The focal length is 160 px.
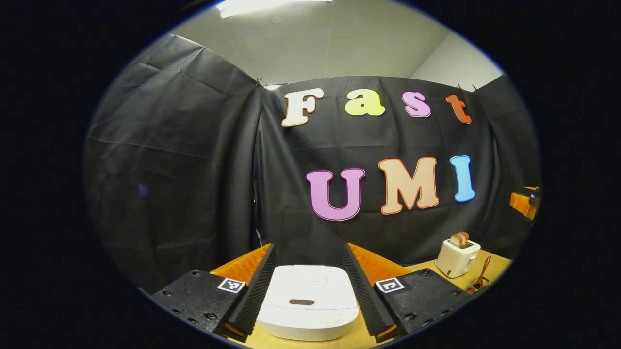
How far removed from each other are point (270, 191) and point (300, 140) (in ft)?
1.20

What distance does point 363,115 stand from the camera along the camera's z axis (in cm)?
76.8

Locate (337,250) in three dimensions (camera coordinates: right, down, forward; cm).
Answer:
(14.8, 44.8, 72.5)

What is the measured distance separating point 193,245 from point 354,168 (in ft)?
2.69

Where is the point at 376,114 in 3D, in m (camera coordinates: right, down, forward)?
(0.373, -0.394, 0.745)

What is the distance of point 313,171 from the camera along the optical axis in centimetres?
82.1

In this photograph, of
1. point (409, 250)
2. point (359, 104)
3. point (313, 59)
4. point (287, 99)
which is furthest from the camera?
point (313, 59)

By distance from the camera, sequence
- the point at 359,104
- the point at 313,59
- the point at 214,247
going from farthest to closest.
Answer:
the point at 313,59
the point at 359,104
the point at 214,247

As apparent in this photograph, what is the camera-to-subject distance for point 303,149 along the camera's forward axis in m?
0.85

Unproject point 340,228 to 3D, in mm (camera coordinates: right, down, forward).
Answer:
(157, 302, 738)

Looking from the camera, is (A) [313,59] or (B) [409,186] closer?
(B) [409,186]

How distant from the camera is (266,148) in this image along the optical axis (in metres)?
0.85

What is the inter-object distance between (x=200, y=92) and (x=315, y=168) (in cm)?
73.1

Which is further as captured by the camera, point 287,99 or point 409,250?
point 287,99

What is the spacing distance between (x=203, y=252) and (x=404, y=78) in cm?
158.3

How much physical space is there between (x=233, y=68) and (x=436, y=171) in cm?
133.0

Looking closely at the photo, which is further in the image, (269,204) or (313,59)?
(313,59)

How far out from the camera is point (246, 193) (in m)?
0.74

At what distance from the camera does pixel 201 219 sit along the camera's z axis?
475 mm

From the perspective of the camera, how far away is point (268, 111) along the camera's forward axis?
0.93 meters

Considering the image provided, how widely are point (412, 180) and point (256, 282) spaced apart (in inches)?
31.19

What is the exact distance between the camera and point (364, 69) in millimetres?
1619

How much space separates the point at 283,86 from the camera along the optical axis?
38.37 inches
